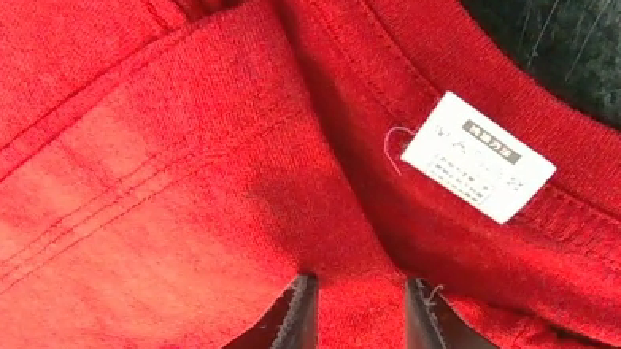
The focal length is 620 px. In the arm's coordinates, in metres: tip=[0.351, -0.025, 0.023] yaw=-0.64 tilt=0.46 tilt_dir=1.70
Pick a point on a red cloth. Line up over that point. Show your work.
Red cloth: pixel (186, 24)
Where the gripper would land: (364, 284)
Error right in the picture ≈ -0.035 m
Error up in the picture ≈ 0.062 m
Picture right, in the arm's axes = (cos(yaw), sin(yaw)) = (cos(-0.64), sin(-0.64)) = (0.802, -0.597)
Picture up, in the arm's axes = (-sin(yaw), cos(yaw)) = (0.597, 0.802)
Move = error right × picture right + error up × picture up = -0.035 × (0.802, -0.597) + 0.062 × (0.597, 0.802) = (0.009, 0.071) m
New position = tip + move = (0.351, -0.025) + (0.009, 0.071) = (0.360, 0.046) m
Length of the move = √(0.009² + 0.071²) = 0.072 m
Lined up before the move (within 0.02 m)? 0.072 ≥ 0.02, so no
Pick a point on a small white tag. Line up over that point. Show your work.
Small white tag: pixel (461, 149)
Where the gripper would land: (364, 284)
Error right in the picture ≈ 0.022 m
Error up in the picture ≈ 0.041 m
Picture right, in the arm's axes = (cos(yaw), sin(yaw)) = (cos(-0.64), sin(-0.64)) = (0.802, -0.597)
Picture up, in the arm's axes = (-sin(yaw), cos(yaw)) = (0.597, 0.802)
Move = error right × picture right + error up × picture up = 0.022 × (0.802, -0.597) + 0.041 × (0.597, 0.802) = (0.042, 0.020) m
New position = tip + move = (0.351, -0.025) + (0.042, 0.020) = (0.393, -0.005) m
Length of the move = √(0.042² + 0.020²) = 0.047 m
Lined up before the move (within 0.02 m)? 0.047 ≥ 0.02, so no
